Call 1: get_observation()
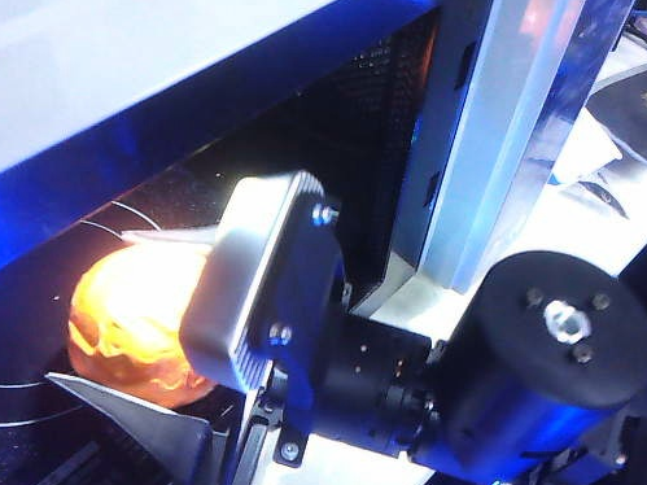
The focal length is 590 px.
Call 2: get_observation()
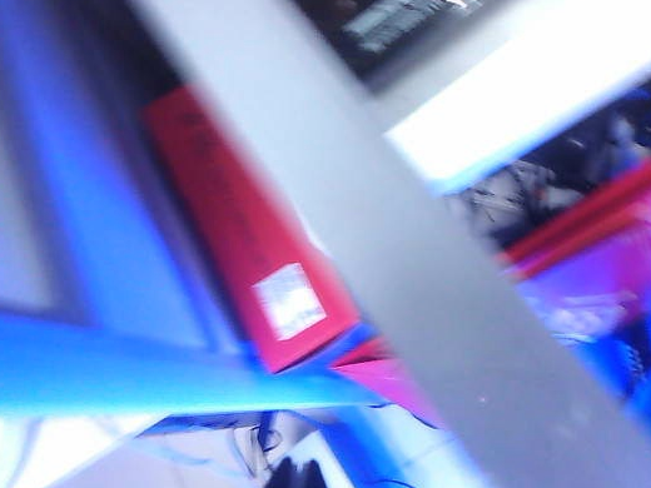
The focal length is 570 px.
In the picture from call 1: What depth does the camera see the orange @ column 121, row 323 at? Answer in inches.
About 9.6 inches.
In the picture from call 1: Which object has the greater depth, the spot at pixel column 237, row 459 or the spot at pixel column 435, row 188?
The spot at pixel column 435, row 188.
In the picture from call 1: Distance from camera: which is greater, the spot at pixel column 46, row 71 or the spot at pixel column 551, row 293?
The spot at pixel column 551, row 293.
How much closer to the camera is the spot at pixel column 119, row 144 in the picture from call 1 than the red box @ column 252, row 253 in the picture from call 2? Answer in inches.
17.3 inches.
